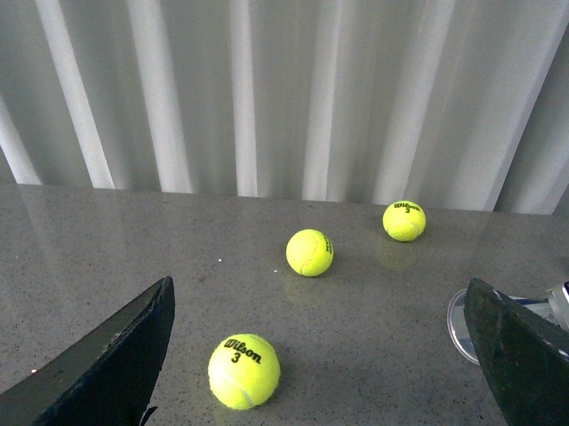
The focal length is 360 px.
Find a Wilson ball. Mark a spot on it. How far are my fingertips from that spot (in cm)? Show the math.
Where the fingertips would meet: at (315, 292), depth ~ 10.2 cm
Wilson ball: at (244, 368), depth ~ 31.8 cm
Forward = object depth - fingertip depth = 31.8 - 10.2 = 21.6 cm
Right of the fingertips ~ -4.5 cm
Down from the fingertips ~ 11.4 cm
Straight-line distance = sqrt(forward**2 + right**2 + down**2) = sqrt(21.6**2 + (-4.5)**2 + 11.4**2) = 24.8 cm
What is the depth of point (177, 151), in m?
0.673
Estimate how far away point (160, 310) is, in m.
0.088
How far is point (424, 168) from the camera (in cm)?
68.5
